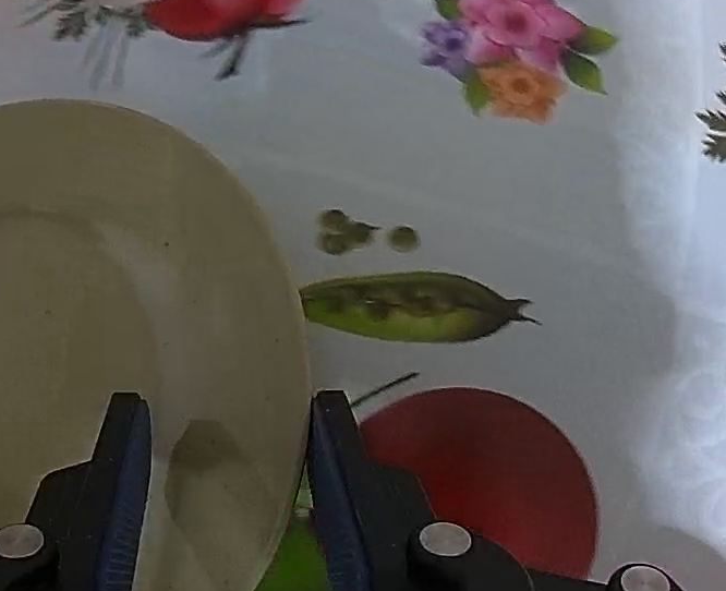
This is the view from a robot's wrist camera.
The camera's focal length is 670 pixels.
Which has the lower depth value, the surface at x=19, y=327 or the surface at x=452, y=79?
the surface at x=19, y=327
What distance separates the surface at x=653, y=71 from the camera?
18.4 centimetres
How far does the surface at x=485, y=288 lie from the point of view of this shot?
16.6 centimetres
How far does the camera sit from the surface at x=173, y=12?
20.0 centimetres
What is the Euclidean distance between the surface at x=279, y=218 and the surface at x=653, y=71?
12.2 centimetres
